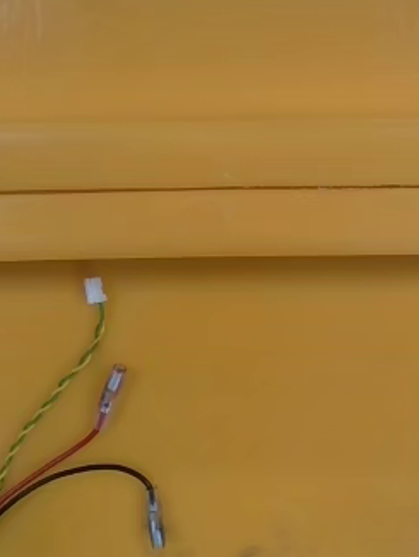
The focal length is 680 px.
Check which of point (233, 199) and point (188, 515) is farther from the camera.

point (188, 515)

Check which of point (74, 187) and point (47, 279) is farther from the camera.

point (47, 279)

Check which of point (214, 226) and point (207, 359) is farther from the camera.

point (207, 359)

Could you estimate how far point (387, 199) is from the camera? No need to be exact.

15 centimetres

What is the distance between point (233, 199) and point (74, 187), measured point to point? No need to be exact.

4 centimetres

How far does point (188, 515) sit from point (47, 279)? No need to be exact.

10 centimetres

